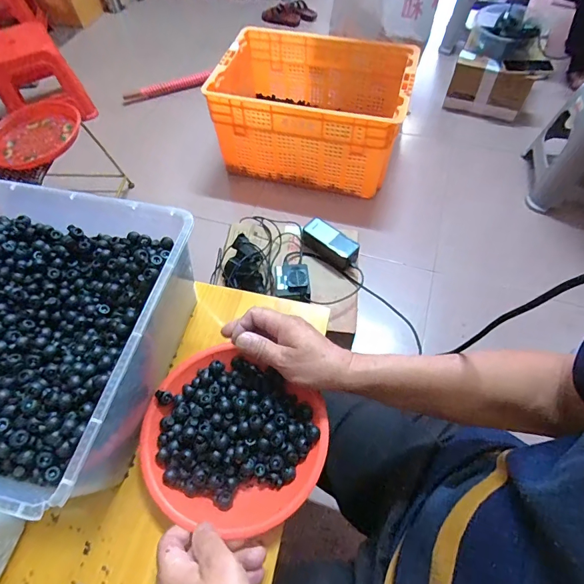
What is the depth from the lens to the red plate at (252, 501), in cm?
40.9
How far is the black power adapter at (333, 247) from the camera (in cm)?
87.1
